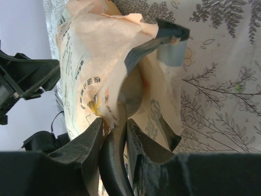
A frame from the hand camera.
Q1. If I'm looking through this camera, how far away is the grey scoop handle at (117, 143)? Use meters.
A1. about 0.114 m

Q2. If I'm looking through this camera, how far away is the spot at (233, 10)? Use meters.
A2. about 0.126 m

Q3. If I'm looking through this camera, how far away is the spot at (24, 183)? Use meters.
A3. about 0.029 m

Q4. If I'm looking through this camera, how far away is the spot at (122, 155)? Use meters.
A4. about 0.111 m

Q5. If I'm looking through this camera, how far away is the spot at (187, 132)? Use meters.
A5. about 0.186 m

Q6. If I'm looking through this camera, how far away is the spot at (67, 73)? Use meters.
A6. about 0.183 m

